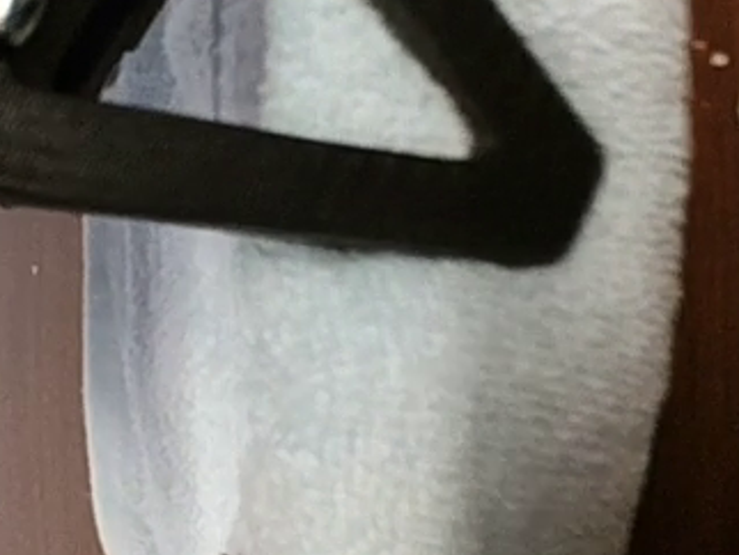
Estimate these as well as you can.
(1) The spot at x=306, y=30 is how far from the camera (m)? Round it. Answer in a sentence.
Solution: Along the camera's viewing axis, the spot at x=306, y=30 is 0.08 m out.
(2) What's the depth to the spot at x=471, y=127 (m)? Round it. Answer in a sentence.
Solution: The spot at x=471, y=127 appears at a camera distance of 0.08 m.
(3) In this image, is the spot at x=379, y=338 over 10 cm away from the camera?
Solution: no
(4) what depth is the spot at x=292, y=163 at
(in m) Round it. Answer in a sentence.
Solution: In camera coordinates, the spot at x=292, y=163 has a depth of 0.07 m.
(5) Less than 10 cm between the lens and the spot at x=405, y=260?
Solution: yes
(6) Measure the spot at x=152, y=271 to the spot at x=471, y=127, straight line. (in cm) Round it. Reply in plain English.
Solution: Straight-line distance, the spot at x=152, y=271 to the spot at x=471, y=127: 12 cm.
